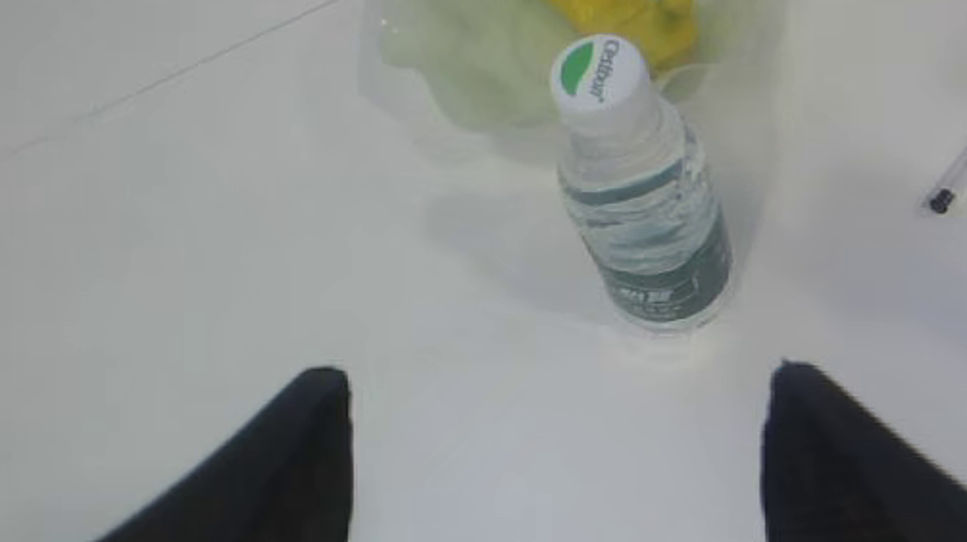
> how wide is the bottle near (633,164), more than 3.4 cm?
Yes
> If I'm looking through this camera, how far away is the bottle near (633,164)?
32.6 cm
